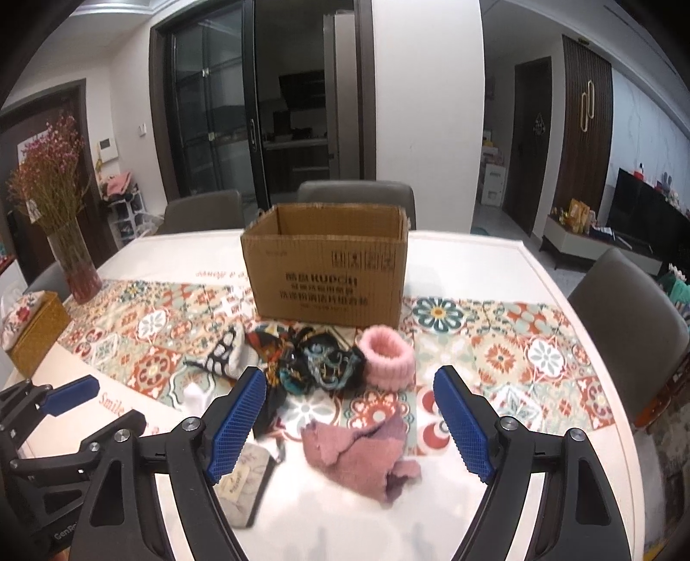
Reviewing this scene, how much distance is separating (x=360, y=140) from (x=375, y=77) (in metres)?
0.396

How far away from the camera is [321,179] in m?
3.232

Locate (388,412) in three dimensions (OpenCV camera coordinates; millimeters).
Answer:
(47, 138, 296)

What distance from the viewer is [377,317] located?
38.9 cm

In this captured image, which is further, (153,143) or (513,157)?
(513,157)

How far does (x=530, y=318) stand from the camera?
1.341ft

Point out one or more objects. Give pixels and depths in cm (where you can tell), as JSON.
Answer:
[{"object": "pink cloth", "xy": [360, 453], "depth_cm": 22.5}, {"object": "pink fuzzy band", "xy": [386, 356]}]

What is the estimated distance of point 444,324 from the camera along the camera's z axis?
41.3 cm

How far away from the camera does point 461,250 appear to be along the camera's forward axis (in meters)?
0.617

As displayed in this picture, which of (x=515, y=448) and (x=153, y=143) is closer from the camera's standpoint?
(x=515, y=448)

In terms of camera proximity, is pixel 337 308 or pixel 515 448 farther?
pixel 337 308

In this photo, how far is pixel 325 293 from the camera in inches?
14.83

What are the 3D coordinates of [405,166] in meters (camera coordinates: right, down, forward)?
(0.309, -0.716, 1.314)

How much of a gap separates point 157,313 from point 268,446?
39.3 cm

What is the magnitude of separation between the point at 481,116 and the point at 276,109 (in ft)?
9.798

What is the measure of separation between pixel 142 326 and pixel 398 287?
1.640 feet

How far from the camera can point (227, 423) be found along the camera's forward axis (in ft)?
0.235

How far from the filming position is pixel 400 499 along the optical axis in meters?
0.211
